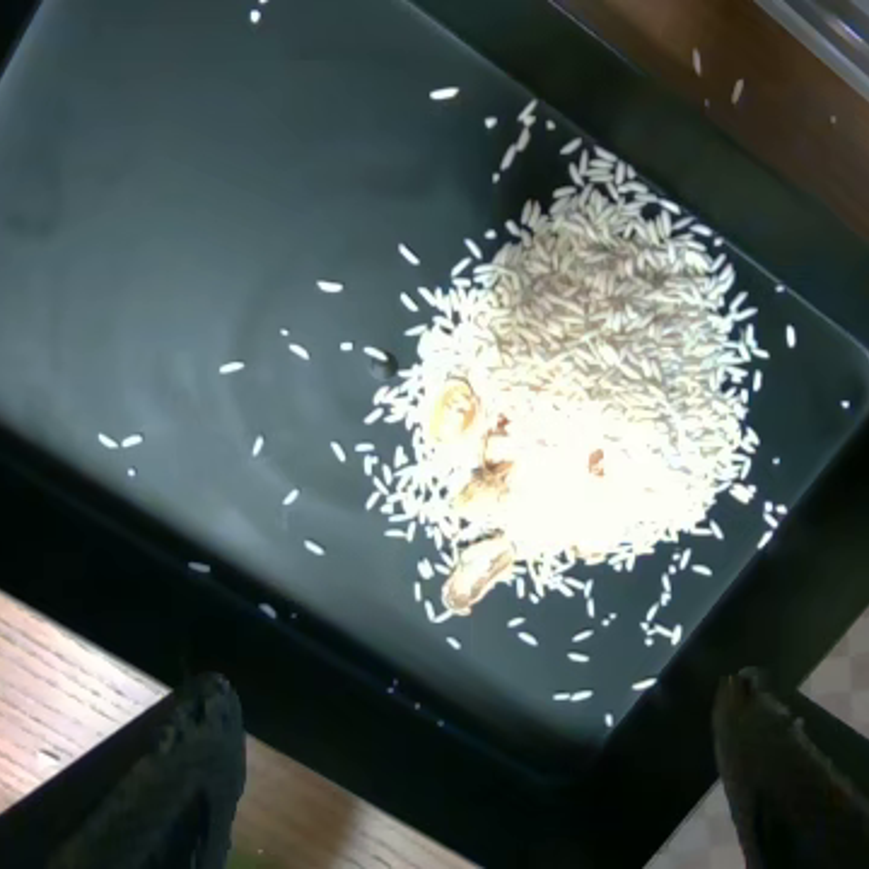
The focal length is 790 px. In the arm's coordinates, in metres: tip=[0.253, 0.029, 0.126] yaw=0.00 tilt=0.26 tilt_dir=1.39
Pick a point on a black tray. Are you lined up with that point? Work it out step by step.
Black tray: pixel (109, 218)
Going straight down, the gripper lands at: (448, 464)
Gap right in the image ≈ -0.092 m
Gap up in the image ≈ 0.067 m
Image right, in the arm's axes = (cos(yaw), sin(yaw)) = (cos(0.00), sin(0.00)) = (1.000, 0.000)
Image up, in the arm's axes = (-sin(yaw), cos(yaw)) = (0.000, 1.000)
Move = gap right · image right + gap up · image up = -0.092 · (1.000, 0.000) + 0.067 · (0.000, 1.000) = (-0.092, 0.067) m
Target = tip + move = (0.253, 0.029) + (-0.092, 0.067) = (0.161, 0.096) m
Length of the move = √((-0.092)² + 0.067²) = 0.114 m
Lined up (within 0.02 m)? 0.114 ≥ 0.02, so no
